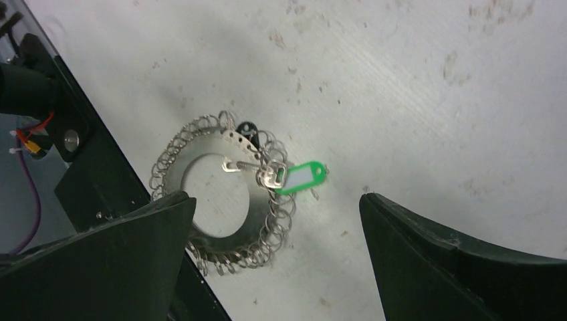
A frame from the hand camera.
<question>Tell me how far into the scene the spot at [511, 91] sits, measured from the camera. I need it in m. Format: JSON</question>
<answer>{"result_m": 0.201}</answer>
<question>Tell me how far into the scene the spot at [376, 204] sits, measured from the camera. I need it in m. Format: JSON</question>
<answer>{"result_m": 0.121}</answer>
<question>Tell me how far into the scene the spot at [489, 122] sits, measured from the camera. I need it in m. Format: JSON</question>
<answer>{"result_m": 0.207}</answer>
<question>Tell me how far into the scene the spot at [31, 110] sits, measured from the camera. I need it in m. Format: JSON</question>
<answer>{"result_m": 0.369}</answer>
<question>Tell me how far into the scene the spot at [439, 73] sits, measured from the camera. I need it in m. Format: JSON</question>
<answer>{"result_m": 0.219}</answer>
<question>Tell me how far into the scene the spot at [318, 212] sits, measured from the camera. I need it in m. Format: JSON</question>
<answer>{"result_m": 0.258}</answer>
